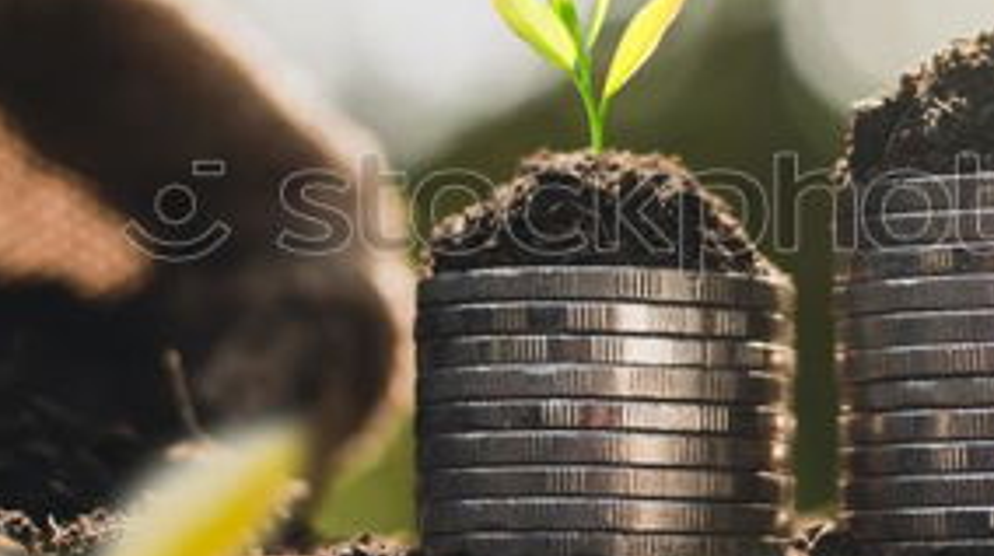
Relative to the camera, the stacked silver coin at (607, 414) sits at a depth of 0.244 meters.
